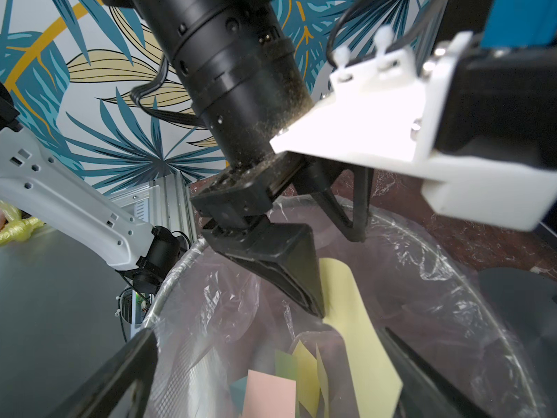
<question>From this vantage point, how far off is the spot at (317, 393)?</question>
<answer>29 centimeters</answer>
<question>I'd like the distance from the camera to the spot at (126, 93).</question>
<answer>47 centimeters</answer>
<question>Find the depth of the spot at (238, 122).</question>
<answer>11 centimeters</answer>
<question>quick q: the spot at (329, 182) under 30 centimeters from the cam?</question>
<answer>yes</answer>
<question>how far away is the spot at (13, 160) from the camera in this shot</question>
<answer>21 centimeters</answer>
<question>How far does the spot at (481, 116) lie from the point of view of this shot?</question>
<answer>7 centimeters</answer>
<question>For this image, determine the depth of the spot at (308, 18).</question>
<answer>51 centimeters</answer>
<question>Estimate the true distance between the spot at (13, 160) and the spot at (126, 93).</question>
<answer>33 centimeters</answer>
